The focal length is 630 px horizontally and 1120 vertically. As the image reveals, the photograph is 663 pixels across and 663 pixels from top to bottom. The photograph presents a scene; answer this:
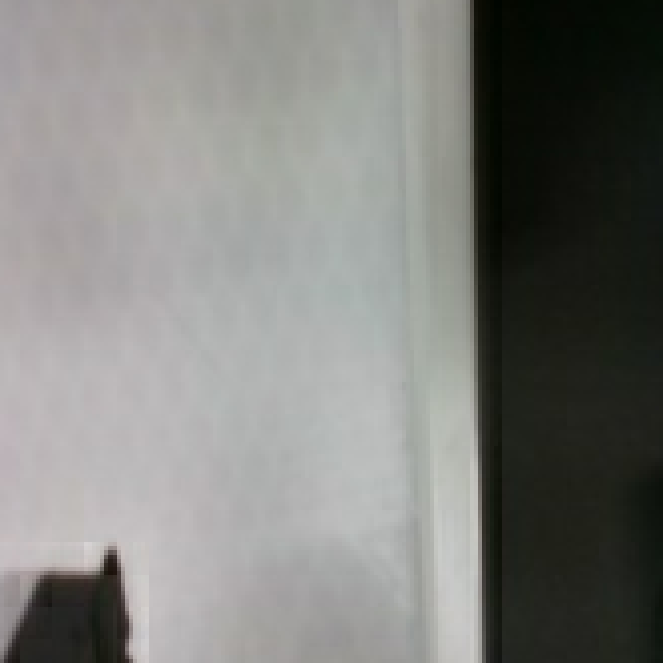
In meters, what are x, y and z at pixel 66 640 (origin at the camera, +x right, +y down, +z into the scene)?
(-0.029, 0.019, 0.073)

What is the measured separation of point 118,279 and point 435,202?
0.05 meters

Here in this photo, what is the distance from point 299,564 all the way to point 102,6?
65 millimetres

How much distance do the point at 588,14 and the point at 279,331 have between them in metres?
0.06

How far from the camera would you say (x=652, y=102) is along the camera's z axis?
0.348 feet

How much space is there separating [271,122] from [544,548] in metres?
0.07

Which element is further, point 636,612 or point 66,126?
point 636,612

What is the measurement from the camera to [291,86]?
102 mm

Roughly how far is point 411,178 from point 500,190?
1.6cm

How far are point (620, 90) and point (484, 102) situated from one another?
0.076ft

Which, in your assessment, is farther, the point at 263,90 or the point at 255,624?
the point at 255,624

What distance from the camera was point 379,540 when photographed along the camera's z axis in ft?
0.39

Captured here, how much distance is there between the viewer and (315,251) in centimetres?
10.8

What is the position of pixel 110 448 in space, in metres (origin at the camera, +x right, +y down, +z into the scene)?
(-0.039, 0.012, 0.115)

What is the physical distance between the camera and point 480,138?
10.7cm

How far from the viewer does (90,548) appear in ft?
0.39

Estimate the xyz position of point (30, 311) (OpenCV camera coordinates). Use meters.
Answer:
(-0.051, -0.002, 0.110)

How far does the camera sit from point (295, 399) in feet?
0.37

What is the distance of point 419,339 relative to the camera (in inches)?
4.40

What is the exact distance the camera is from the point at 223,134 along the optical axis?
104 mm

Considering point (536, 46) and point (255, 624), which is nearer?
point (536, 46)
